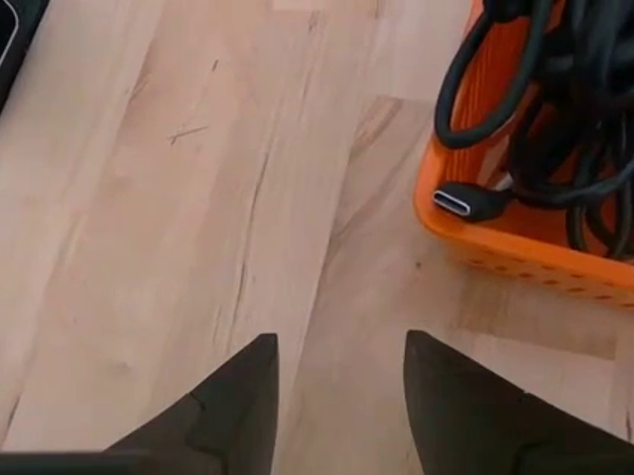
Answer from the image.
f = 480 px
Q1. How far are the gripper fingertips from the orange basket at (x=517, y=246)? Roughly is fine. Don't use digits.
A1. Four centimetres

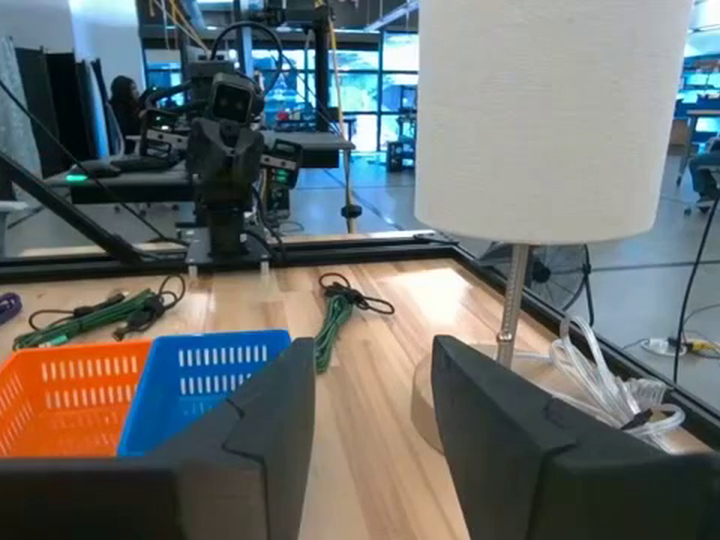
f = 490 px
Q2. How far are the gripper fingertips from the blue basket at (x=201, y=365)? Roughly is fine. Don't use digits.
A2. Thirty-four centimetres

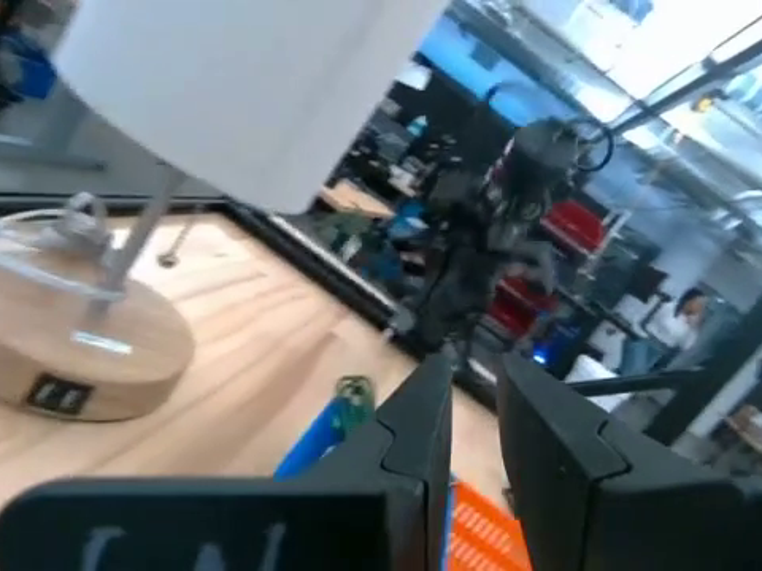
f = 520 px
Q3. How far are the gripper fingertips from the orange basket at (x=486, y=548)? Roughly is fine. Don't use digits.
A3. Thirty-six centimetres

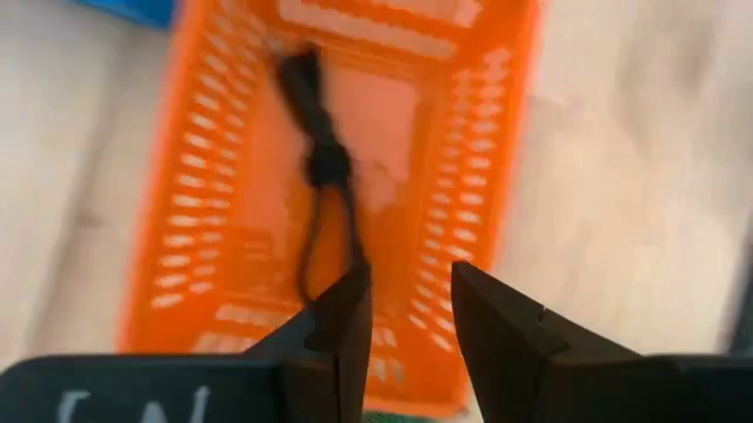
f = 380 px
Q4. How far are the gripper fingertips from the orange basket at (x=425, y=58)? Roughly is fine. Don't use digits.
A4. Twelve centimetres

